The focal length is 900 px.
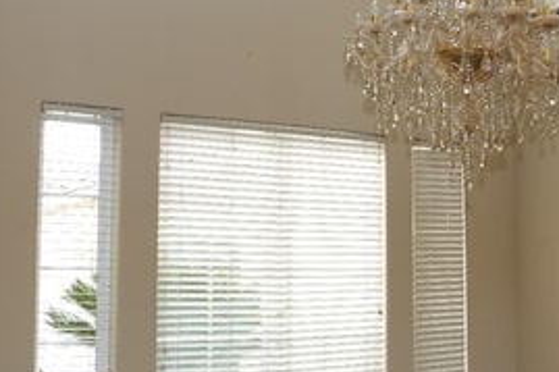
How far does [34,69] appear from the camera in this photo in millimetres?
4475

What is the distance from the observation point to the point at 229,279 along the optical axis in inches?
194

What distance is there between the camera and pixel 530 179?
588cm

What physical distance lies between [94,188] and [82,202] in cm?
10

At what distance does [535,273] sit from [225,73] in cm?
244

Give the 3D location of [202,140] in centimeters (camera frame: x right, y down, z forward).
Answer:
(-41, -25, 491)

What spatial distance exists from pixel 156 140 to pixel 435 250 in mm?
1973

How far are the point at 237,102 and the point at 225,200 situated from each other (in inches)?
21.3

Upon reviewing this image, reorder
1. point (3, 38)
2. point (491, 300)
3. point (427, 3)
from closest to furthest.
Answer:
point (427, 3) → point (3, 38) → point (491, 300)

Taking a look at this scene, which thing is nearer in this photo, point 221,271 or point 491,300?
point 221,271

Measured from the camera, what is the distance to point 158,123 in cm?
474

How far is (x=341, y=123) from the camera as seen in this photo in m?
5.28

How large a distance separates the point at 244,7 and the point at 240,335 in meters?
1.82

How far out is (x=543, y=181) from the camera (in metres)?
5.78

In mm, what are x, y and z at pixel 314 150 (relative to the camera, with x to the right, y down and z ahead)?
(209, -207, 5254)

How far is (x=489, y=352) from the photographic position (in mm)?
5781

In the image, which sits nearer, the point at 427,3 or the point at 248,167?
the point at 427,3

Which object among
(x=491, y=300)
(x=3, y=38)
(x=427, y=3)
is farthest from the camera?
(x=491, y=300)

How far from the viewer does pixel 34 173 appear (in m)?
4.44

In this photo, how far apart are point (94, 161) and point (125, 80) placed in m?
0.45

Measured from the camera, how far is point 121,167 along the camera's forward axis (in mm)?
4637

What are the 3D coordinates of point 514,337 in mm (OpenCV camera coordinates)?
(1549, 998, 5905)

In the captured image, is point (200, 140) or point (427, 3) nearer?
point (427, 3)
